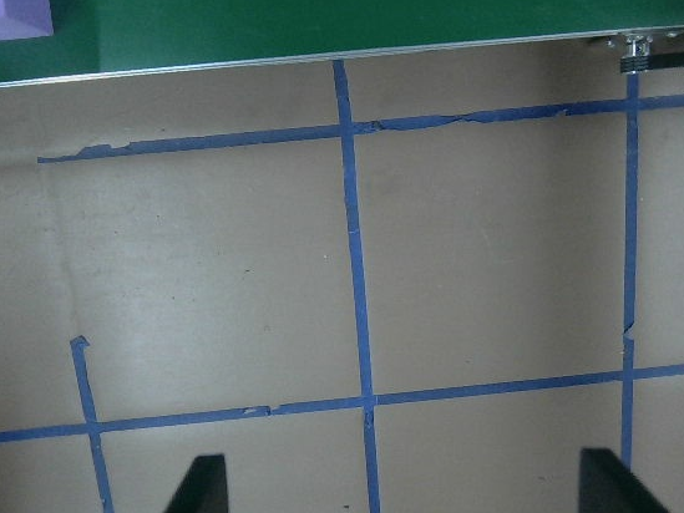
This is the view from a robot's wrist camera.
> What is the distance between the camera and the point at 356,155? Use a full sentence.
The range from the camera to the point at 356,155 is 476 mm.
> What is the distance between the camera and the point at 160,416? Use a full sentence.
The range from the camera to the point at 160,416 is 522 mm.
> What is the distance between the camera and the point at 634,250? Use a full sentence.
The range from the camera to the point at 634,250 is 497 mm.
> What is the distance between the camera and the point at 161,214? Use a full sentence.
The range from the camera to the point at 161,214 is 483 mm.
